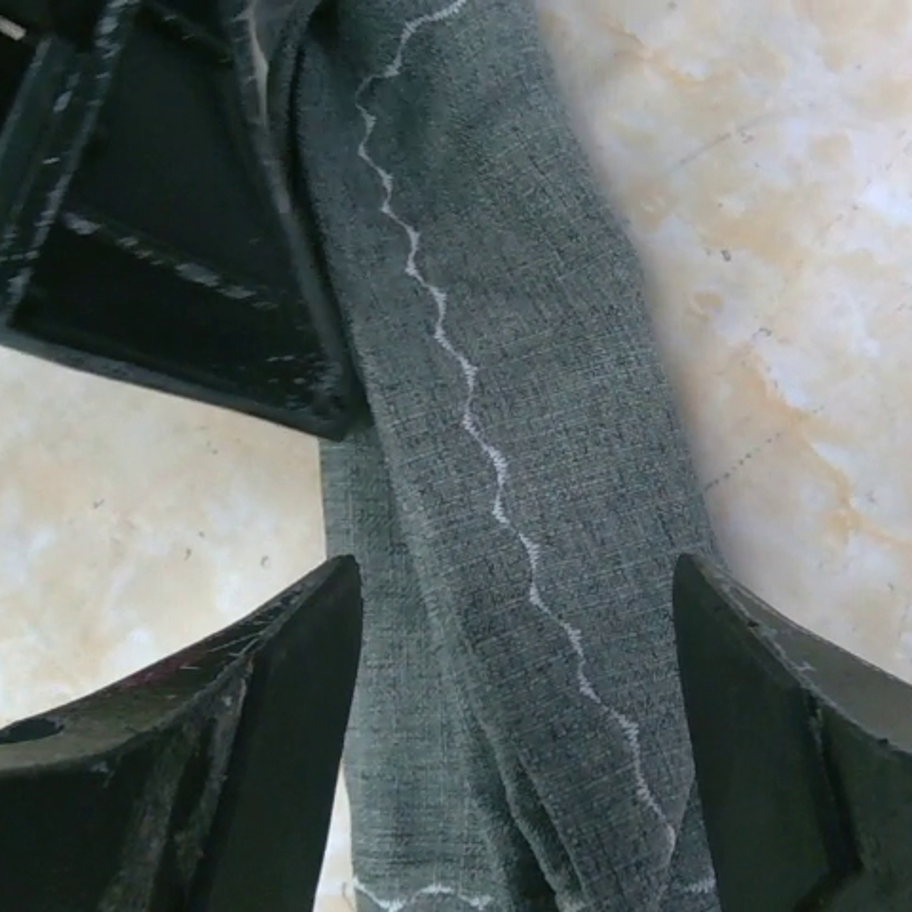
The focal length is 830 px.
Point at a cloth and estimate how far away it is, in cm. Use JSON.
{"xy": [512, 493], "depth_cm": 18.6}
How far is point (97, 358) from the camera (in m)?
0.149
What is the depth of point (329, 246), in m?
0.198
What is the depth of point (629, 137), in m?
0.217
